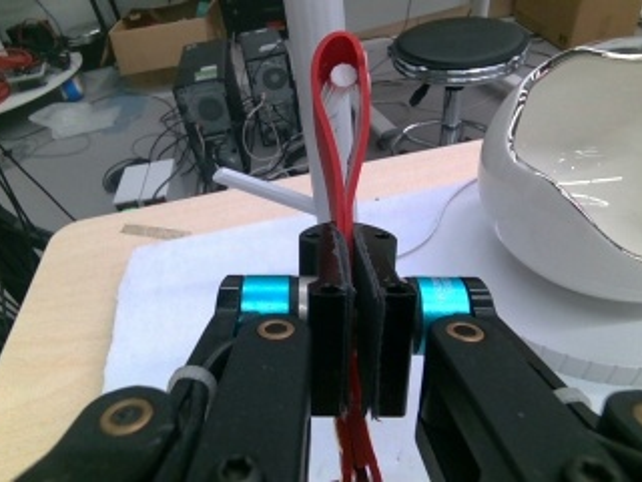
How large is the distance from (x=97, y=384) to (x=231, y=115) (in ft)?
4.18

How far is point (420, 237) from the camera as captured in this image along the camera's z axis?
0.938 ft

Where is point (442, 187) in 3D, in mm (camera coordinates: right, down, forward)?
(89, -39, 326)

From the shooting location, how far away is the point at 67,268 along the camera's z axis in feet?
1.13

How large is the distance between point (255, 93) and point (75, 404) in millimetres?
1444

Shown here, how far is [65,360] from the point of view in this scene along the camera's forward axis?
0.28 metres

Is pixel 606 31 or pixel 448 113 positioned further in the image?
pixel 606 31

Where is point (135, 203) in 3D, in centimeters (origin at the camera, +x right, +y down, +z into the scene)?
(-54.5, -10.9, 125.2)

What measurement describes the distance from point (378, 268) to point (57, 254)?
1.177ft

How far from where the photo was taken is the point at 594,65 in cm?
21.8

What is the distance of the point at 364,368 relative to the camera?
85mm

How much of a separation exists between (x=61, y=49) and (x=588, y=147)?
112.36 inches

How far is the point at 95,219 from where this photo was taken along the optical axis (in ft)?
1.27

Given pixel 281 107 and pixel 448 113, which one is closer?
pixel 448 113

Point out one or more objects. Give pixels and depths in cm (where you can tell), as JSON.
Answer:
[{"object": "white post", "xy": [317, 31]}, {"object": "thin white peg", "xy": [263, 189], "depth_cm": 19.3}]

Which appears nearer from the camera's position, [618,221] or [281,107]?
[618,221]

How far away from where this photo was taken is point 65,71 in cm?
229.6

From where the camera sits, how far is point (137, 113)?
2.11m
